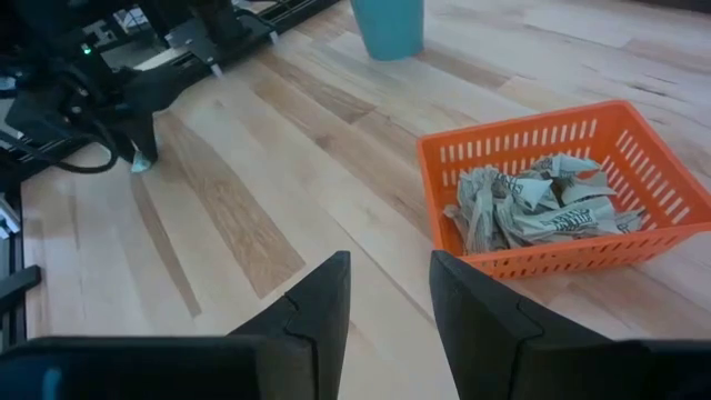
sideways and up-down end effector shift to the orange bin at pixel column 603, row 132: right: 177 millimeters, up: 10 millimeters
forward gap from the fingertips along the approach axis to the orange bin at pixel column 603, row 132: 179 millimeters
